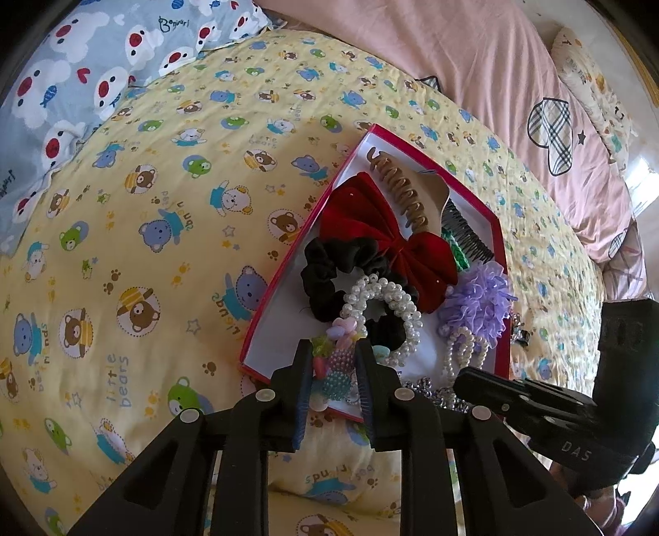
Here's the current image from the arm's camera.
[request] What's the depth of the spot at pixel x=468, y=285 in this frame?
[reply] 18.8 centimeters
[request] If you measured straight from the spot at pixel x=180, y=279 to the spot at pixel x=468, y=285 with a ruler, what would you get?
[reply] 21.1 centimeters
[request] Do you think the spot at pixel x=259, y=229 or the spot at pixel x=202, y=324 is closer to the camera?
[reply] the spot at pixel x=202, y=324
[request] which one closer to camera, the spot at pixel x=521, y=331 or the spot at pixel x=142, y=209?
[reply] the spot at pixel x=142, y=209
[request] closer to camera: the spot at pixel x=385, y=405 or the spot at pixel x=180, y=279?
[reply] the spot at pixel x=385, y=405
